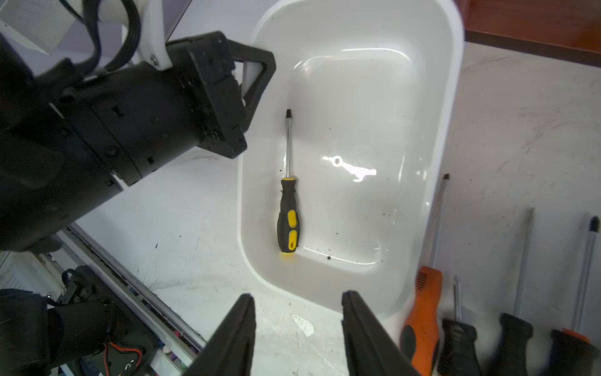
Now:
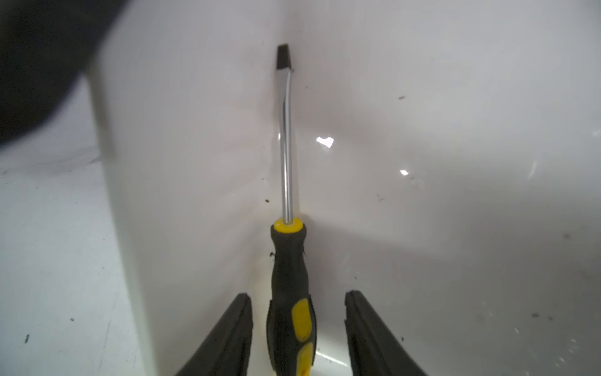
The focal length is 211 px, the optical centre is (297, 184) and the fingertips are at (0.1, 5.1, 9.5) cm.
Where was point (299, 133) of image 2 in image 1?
[294, 141]
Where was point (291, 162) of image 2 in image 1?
[290, 152]
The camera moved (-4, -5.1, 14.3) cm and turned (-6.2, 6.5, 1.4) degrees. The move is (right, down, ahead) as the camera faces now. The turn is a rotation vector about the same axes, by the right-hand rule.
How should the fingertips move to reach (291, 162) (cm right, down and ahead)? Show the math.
Same point in image 1: (290, 152)
Lens distortion: small, but non-square pixels can throw off triangulation
Estimated depth ~ 10.6 cm
Right of the camera = (x - centre x) * depth / focal length = (291 - 297) * 10.6 / 211 = -0.3 cm
Down from the camera = (y - centre y) * depth / focal length = (162 - 184) * 10.6 / 211 = -1.1 cm
Offset = (right, down, depth) - fingertips = (-0.3, -1.1, 10.6) - (0.1, 5.1, 9.5) = (-0.4, -6.2, 1.1) cm
Would the fingertips close on that exact spot? no
